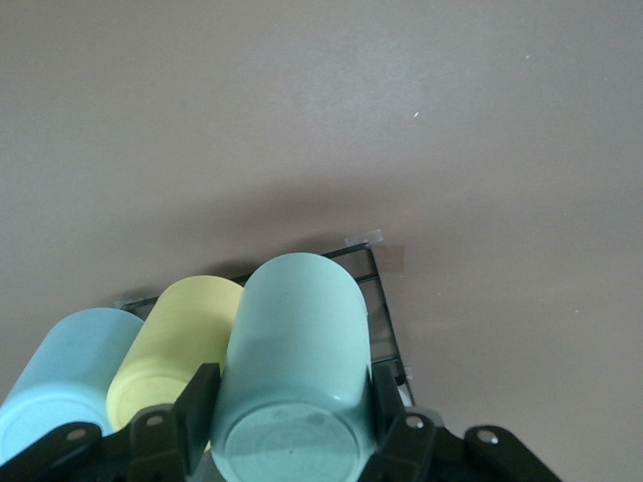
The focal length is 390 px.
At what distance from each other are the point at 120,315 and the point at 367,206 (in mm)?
193

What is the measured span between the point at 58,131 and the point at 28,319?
0.169 meters

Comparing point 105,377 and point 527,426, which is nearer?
point 105,377

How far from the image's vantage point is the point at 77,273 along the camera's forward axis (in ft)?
1.081

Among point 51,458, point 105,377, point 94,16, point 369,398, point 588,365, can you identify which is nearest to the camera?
point 51,458

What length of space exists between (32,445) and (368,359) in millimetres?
114

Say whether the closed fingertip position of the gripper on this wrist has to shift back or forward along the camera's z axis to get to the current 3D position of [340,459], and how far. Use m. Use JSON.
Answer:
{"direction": "back", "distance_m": 0.029}

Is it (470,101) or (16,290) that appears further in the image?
(16,290)

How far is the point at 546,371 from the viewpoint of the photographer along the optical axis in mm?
348

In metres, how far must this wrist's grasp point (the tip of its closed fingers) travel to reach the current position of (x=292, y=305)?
0.033

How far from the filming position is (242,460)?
5.22 inches

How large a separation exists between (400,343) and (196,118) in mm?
252

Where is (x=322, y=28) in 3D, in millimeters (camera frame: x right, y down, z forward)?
(-2, -156, 282)

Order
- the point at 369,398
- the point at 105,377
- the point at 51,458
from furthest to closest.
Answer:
the point at 105,377, the point at 369,398, the point at 51,458

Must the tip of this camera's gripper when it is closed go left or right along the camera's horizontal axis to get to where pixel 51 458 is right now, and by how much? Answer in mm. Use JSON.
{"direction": "left", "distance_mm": 58}

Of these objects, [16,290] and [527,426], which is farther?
[527,426]

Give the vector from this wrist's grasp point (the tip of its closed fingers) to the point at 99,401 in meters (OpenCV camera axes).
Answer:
(-0.101, 0.020, 0.029)

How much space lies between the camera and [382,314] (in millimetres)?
331

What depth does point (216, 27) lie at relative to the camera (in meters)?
0.282

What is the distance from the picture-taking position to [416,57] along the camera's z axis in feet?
0.938

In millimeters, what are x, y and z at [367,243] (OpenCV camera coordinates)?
(35, 1, 320)

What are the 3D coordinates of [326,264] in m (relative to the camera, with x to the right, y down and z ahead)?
(0.001, 0.012, 0.204)

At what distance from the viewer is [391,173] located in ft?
1.006

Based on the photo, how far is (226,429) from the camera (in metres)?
0.130

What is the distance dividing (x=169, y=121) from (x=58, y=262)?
15.6 centimetres

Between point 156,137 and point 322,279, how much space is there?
19.8 centimetres

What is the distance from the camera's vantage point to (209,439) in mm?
139
